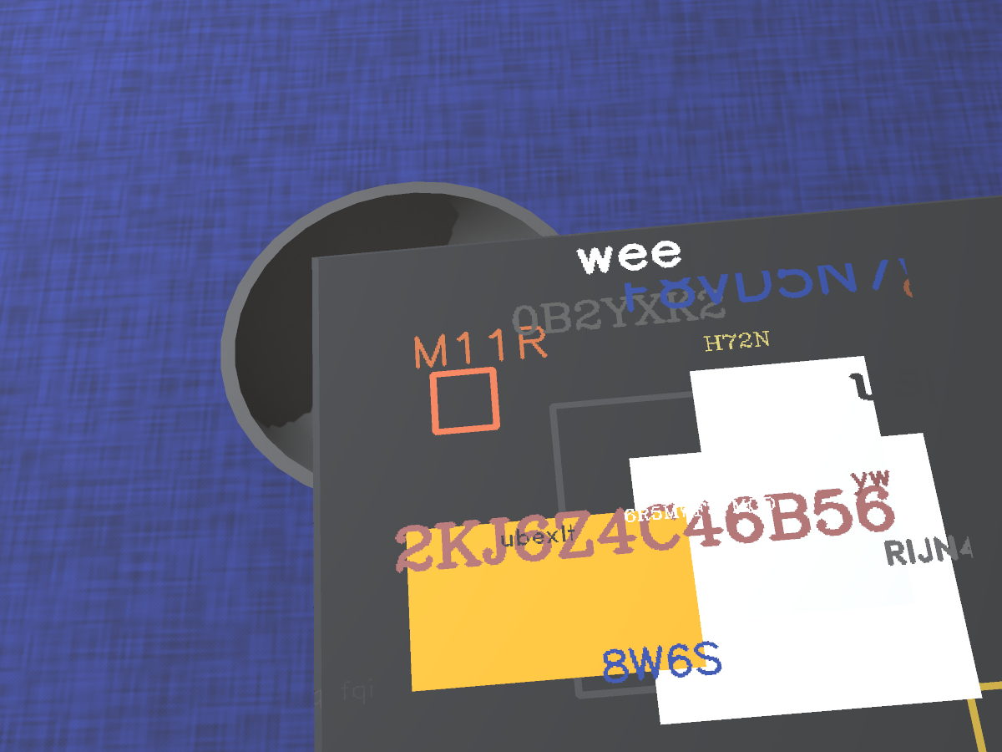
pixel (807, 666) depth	14 centimetres.
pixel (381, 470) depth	16 centimetres.
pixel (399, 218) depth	36 centimetres.
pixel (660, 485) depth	15 centimetres.
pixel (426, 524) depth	15 centimetres.
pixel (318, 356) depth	16 centimetres.
